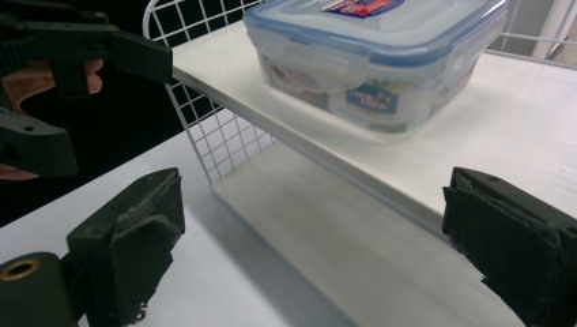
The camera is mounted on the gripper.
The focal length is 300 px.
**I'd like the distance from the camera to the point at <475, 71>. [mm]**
191 millimetres

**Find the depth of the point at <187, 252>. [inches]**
14.1 inches

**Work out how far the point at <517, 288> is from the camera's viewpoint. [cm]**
6.8 centimetres

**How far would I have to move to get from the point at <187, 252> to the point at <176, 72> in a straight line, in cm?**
21.2 centimetres

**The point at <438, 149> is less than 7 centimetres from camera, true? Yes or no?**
No

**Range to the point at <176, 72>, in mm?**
274 millimetres

